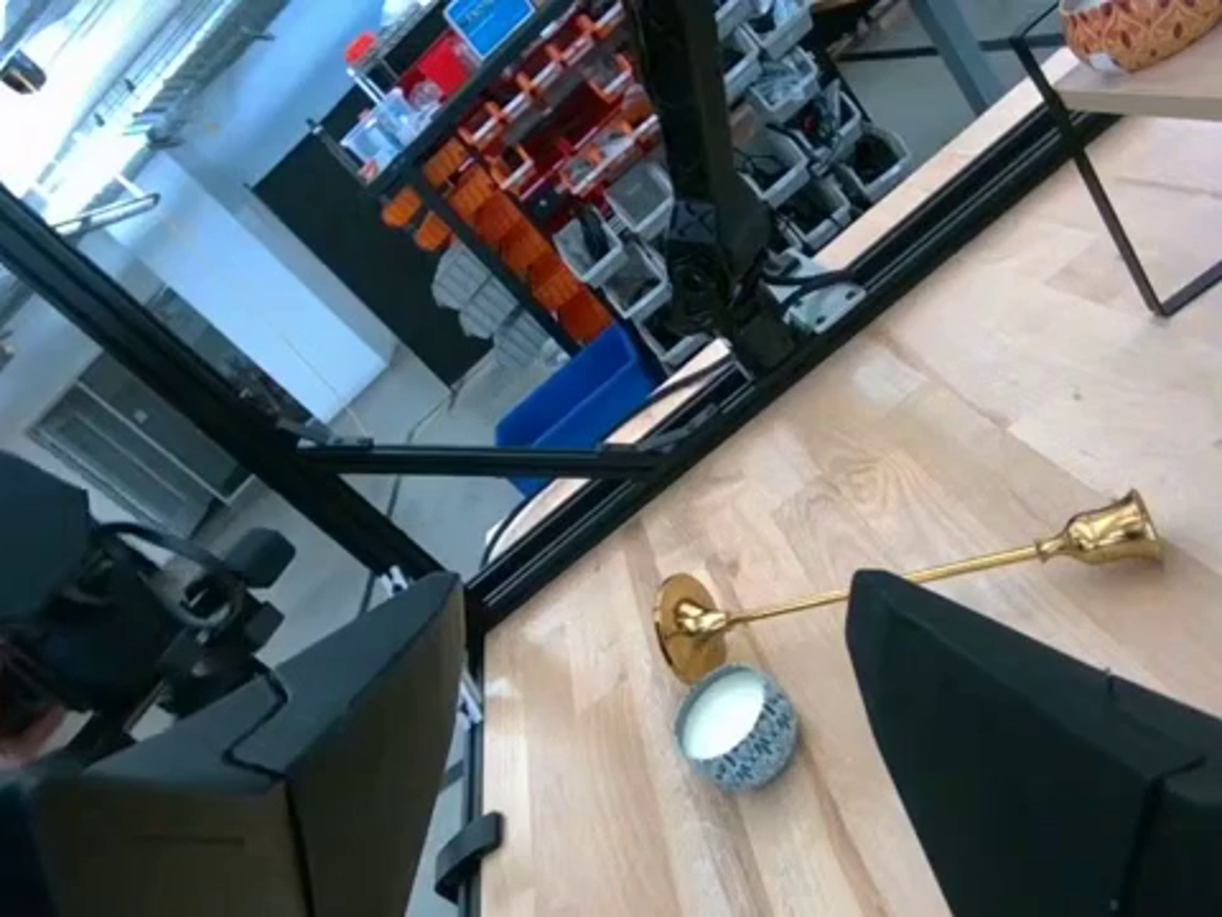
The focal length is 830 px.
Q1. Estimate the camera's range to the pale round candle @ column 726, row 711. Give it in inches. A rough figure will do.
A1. 17

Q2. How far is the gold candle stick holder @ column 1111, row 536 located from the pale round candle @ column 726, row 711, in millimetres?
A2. 194

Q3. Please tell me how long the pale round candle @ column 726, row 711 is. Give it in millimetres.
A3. 55

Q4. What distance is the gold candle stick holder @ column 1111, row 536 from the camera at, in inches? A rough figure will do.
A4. 14

